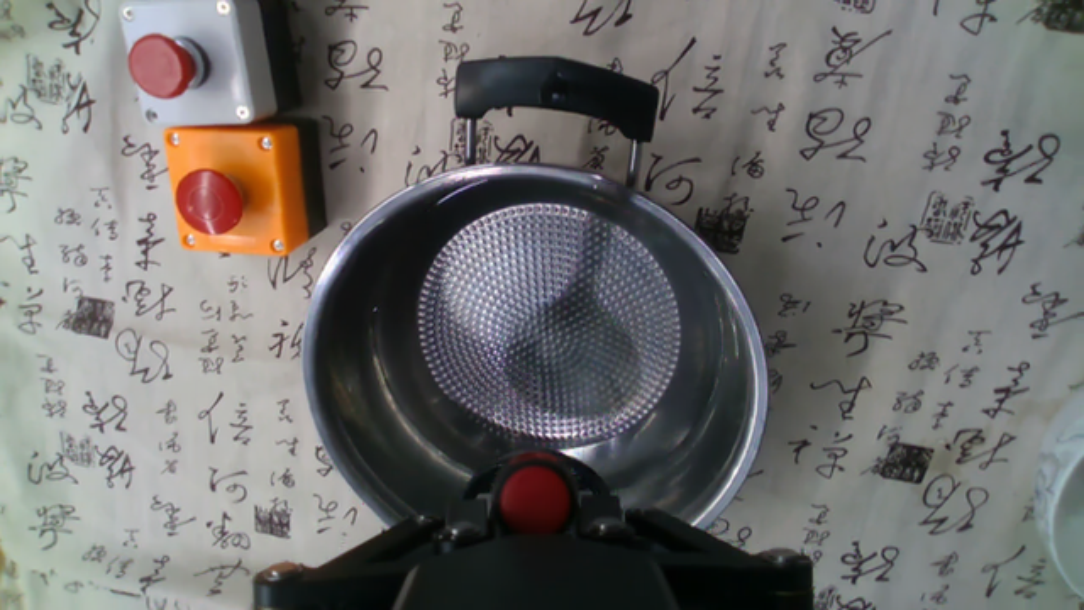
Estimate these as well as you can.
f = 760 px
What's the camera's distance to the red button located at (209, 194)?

0.454 m

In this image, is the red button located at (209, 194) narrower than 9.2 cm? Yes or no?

Yes

